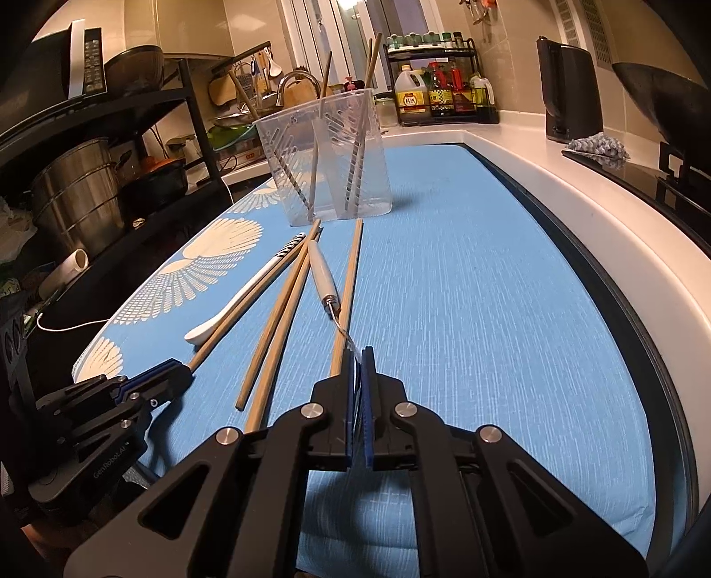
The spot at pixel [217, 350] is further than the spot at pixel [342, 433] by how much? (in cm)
approx. 10.7 cm
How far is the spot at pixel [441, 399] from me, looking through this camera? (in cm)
approx. 12.1 cm
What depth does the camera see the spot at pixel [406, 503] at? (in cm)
approx. 8.3 cm
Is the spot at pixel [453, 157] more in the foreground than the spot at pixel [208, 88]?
yes
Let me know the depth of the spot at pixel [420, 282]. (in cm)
approx. 19.8 cm
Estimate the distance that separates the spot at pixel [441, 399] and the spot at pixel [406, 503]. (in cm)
approx. 5.4 cm
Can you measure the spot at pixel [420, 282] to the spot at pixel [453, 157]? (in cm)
approx. 45.6 cm
